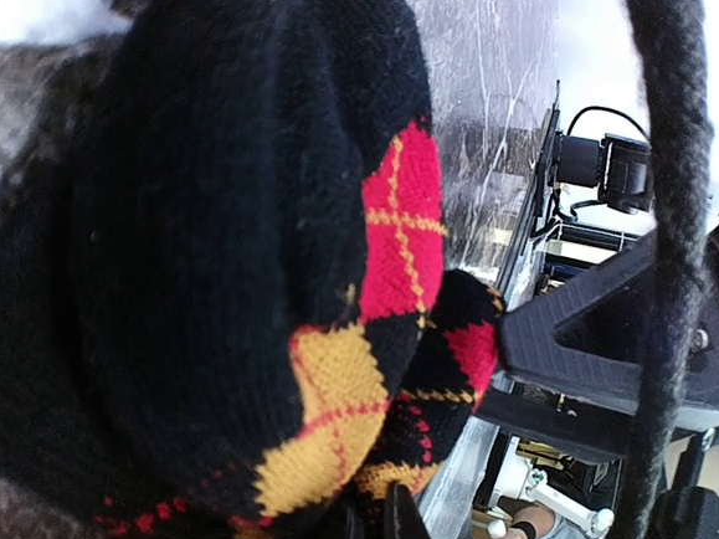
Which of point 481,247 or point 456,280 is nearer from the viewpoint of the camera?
point 456,280

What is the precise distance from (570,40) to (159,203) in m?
0.733

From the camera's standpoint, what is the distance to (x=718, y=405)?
0.273 ft

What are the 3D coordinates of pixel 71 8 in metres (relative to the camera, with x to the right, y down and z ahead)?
(-0.027, -0.025, 0.029)

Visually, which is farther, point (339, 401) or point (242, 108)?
point (339, 401)

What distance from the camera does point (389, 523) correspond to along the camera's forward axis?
70 mm

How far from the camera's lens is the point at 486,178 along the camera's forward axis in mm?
193

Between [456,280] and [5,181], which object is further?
[456,280]

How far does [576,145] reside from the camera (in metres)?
0.462

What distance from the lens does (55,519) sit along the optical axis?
0.036 m

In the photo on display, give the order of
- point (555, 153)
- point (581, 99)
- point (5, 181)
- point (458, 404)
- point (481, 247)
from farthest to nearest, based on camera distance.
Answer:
1. point (581, 99)
2. point (555, 153)
3. point (481, 247)
4. point (458, 404)
5. point (5, 181)

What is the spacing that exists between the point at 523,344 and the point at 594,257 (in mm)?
809

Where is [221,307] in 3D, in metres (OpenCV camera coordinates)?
(-0.012, 0.003, 0.036)

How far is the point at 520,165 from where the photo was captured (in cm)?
29.6

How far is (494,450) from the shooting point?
74.3 cm

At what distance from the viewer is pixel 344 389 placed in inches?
2.45

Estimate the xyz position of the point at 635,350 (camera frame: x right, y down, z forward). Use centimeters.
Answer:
(7.7, 2.3, 10.1)

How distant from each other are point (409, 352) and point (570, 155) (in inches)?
18.97

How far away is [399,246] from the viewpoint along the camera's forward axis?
0.074 metres

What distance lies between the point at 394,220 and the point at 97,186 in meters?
0.049

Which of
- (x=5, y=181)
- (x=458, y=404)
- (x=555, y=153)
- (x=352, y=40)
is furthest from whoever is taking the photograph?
(x=555, y=153)

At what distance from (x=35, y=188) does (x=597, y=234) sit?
0.877 m

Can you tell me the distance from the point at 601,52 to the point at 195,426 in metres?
0.748
